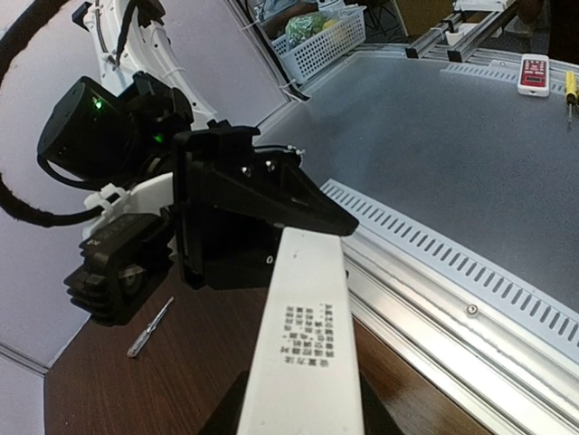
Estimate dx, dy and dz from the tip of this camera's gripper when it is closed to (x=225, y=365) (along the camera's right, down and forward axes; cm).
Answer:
(-8.9, 11.8, 24.8)

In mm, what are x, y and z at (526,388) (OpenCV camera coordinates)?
(191, 134, 179)

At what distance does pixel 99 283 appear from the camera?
3.75 inches

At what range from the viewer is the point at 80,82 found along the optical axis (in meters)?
0.160

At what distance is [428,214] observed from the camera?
1.103 ft

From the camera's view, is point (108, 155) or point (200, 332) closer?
point (108, 155)

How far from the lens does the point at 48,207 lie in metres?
0.499

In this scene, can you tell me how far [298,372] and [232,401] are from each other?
0.021 m

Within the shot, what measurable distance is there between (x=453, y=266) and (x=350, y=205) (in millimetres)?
167

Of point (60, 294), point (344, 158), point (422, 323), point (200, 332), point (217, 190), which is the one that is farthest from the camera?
point (60, 294)

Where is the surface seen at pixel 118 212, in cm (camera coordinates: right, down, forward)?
(-8.8, -0.7, 13.3)

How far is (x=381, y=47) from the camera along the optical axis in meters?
0.693

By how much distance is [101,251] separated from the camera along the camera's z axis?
10.1 centimetres

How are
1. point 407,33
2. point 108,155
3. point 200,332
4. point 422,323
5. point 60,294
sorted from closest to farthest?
point 108,155
point 422,323
point 200,332
point 60,294
point 407,33

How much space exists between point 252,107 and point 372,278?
0.523m

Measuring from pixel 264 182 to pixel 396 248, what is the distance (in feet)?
0.734

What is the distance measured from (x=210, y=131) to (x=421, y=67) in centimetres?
56.2

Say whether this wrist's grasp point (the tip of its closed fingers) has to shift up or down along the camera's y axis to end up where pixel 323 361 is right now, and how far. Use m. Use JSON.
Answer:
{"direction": "up", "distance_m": 0.017}

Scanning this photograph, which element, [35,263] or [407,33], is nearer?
[35,263]

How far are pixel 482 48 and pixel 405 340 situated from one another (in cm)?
61.5

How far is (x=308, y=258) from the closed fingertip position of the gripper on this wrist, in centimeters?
5.0

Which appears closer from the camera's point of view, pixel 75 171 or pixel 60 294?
pixel 75 171

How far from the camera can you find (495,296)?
0.241 meters

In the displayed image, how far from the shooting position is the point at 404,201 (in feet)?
1.196

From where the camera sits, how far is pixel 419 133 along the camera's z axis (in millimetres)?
425

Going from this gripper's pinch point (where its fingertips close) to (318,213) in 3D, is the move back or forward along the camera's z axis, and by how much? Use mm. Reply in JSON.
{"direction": "forward", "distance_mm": 55}

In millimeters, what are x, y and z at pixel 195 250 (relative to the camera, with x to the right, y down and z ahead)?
(-59, 14, 171)
